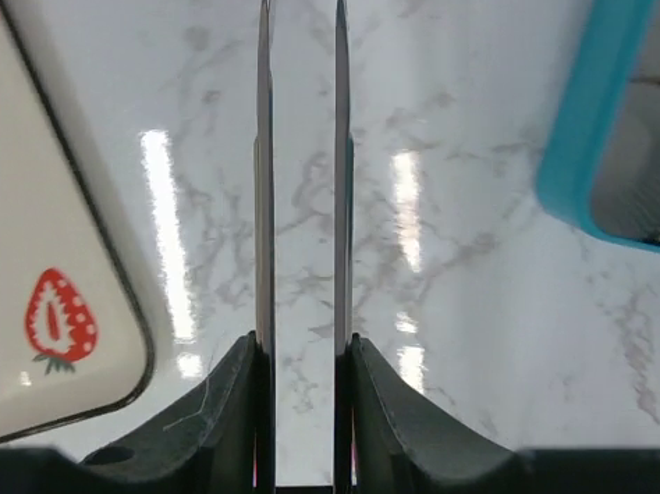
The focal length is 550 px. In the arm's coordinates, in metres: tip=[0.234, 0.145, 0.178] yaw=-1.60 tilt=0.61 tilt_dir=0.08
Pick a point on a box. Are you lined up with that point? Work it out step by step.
Box: at (592, 77)
Going straight down, the gripper lands at: (328, 234)
Gap right in the image ≈ 0.125 m
Gap up in the image ≈ 0.082 m
Image right, in the arm's axes = (cos(yaw), sin(yaw)) = (cos(-1.60), sin(-1.60)) = (-0.029, -1.000)
Image up, in the arm's axes = (-sin(yaw), cos(yaw)) = (1.000, -0.029)
Move = gap right × image right + gap up × image up = 0.125 × (-0.029, -1.000) + 0.082 × (1.000, -0.029) = (0.078, -0.127) m
New position = tip + move = (0.234, 0.145) + (0.078, -0.127) = (0.312, 0.018) m
Distance to move = √(0.078² + (-0.127)²) = 0.149 m
Lined up (within 0.02 m)? 0.149 ≥ 0.02, so no
